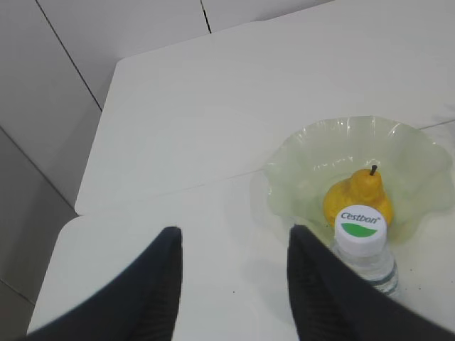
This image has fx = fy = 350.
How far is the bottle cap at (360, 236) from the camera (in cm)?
22.6
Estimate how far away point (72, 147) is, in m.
1.206
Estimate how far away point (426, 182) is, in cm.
41.6
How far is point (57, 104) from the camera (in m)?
1.089
